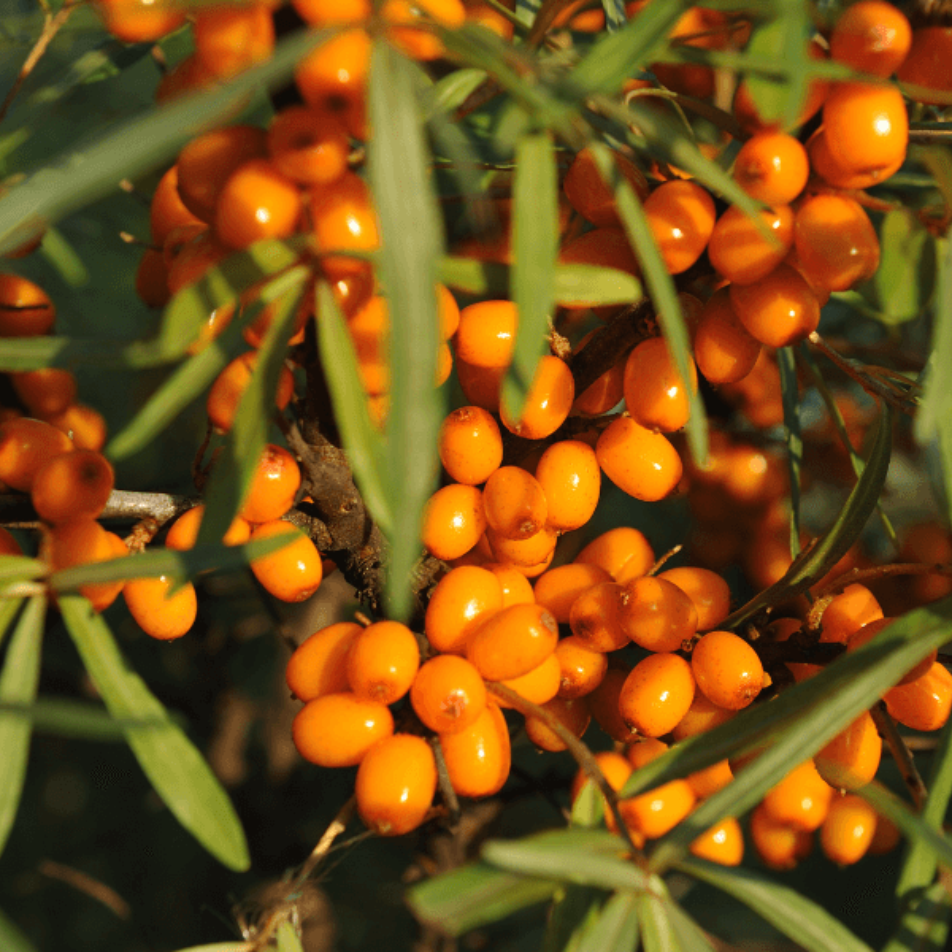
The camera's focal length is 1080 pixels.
As the crow flies, the spot at pixel column 909, row 229 to the ripe orange fruit @ column 340, row 729 is 74 millimeters.
In camera coordinates, the sea buckthorn berry @ column 860, row 135 has a depth of 95 millimeters.
Along the camera's viewing axis, the spot at pixel column 357, row 714 is 110 millimeters out.
